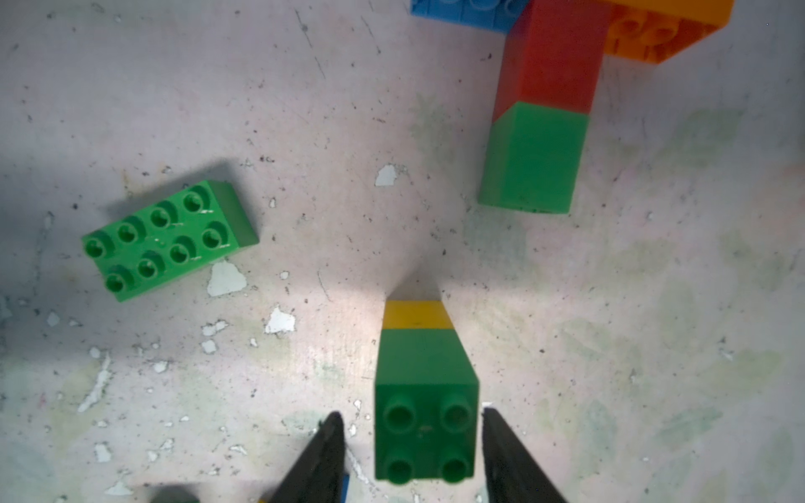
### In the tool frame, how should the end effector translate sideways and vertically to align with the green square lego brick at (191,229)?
101 mm left and 41 mm up.

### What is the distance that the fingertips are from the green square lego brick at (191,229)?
125 mm.

